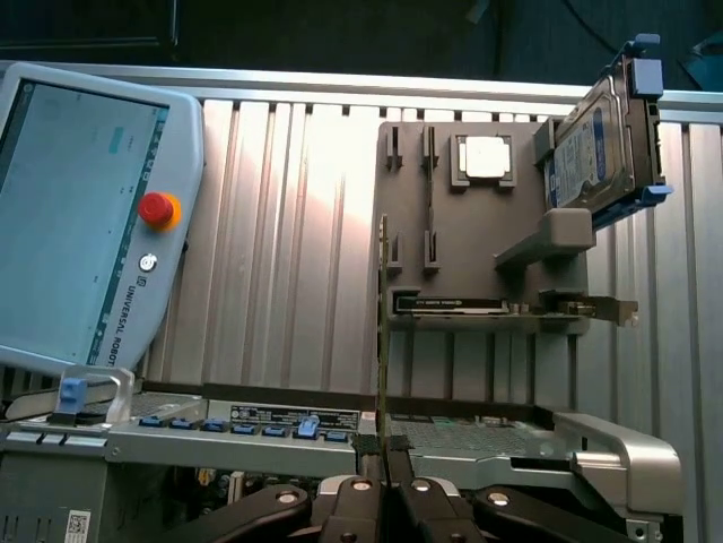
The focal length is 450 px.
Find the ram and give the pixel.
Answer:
(385,338)

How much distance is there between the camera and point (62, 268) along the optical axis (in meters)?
0.43

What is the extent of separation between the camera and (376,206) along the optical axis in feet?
1.49

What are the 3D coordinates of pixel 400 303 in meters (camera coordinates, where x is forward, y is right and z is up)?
(0.371, 0.033, -0.022)

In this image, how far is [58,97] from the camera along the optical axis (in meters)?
0.45

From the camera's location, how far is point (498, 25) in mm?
1438

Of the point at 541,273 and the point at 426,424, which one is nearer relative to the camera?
the point at 426,424

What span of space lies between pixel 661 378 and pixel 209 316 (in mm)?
449

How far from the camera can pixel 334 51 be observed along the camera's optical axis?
4.664 ft

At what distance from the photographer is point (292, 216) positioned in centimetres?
45.9

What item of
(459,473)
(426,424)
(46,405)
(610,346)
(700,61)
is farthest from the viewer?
(700,61)

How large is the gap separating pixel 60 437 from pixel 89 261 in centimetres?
20.8

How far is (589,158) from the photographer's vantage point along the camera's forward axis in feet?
1.17

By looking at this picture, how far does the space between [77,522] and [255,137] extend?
367 millimetres

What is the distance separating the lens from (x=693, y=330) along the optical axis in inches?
17.18

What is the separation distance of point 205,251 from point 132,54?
1174mm

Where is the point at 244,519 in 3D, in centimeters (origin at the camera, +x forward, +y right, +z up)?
(8.7, -2.3, -4.8)

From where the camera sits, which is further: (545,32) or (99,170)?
(545,32)
